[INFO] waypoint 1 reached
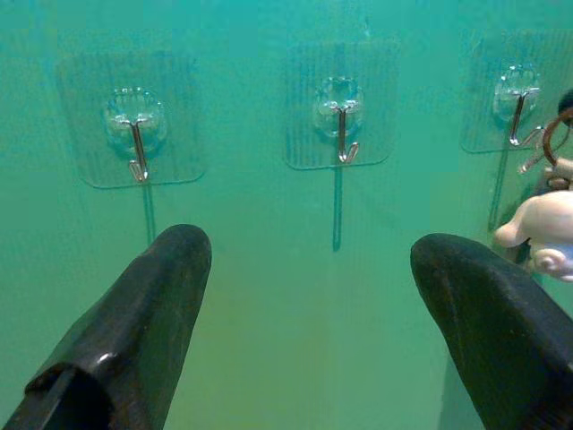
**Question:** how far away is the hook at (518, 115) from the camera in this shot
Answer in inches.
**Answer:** 7.1 inches

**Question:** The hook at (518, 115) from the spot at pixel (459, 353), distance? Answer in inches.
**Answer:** 5.9 inches

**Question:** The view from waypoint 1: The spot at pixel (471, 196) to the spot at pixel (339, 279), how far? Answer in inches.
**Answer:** 3.3 inches

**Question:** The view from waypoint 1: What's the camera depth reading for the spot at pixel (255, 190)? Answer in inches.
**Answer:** 6.8 inches

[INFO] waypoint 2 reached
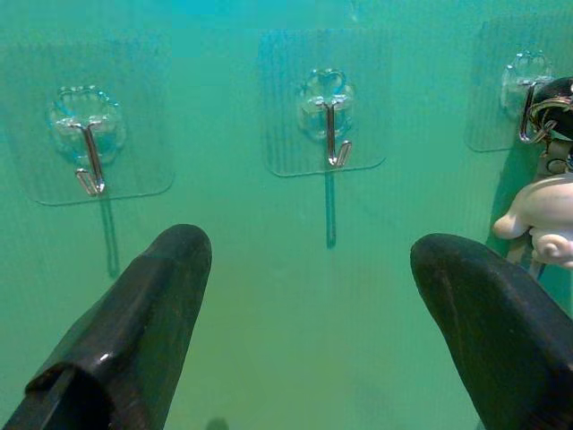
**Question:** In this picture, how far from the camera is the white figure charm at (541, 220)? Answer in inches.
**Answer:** 6.1 inches

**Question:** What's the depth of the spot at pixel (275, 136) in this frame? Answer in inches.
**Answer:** 5.5 inches

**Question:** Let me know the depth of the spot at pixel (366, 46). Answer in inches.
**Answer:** 5.3 inches

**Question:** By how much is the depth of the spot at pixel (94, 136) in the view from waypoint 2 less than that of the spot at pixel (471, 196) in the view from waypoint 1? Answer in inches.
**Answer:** 2.6 inches

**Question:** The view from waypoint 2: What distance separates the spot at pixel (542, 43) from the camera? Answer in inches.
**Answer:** 5.7 inches

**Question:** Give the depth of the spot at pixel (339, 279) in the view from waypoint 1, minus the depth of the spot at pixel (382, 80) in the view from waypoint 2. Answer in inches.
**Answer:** 2.5 inches

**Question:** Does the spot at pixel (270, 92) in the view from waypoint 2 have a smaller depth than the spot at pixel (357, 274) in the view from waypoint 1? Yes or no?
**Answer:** yes

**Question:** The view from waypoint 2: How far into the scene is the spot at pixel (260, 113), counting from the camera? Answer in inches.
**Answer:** 5.3 inches

